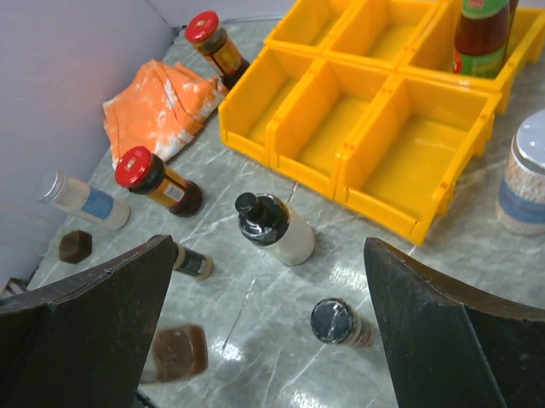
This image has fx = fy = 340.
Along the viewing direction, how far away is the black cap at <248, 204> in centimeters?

35.1

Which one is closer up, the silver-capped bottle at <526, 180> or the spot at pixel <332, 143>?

silver-capped bottle at <526, 180>

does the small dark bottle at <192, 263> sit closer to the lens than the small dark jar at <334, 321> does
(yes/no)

No.

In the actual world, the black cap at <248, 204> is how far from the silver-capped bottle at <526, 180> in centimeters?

25.0

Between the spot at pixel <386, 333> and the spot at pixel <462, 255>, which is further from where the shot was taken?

spot at pixel <462, 255>

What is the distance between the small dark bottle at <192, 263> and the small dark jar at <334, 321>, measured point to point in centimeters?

24.9

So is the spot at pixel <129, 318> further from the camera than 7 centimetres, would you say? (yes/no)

Yes.

